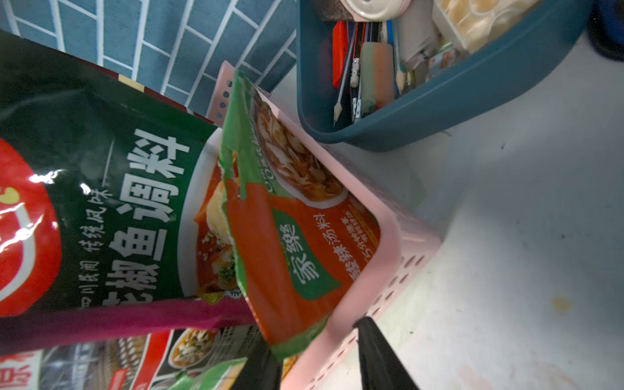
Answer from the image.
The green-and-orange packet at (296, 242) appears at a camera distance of 4 inches.
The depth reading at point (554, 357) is 4 inches.
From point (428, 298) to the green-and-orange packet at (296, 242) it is 4 inches.
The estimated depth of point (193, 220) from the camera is 6 inches.
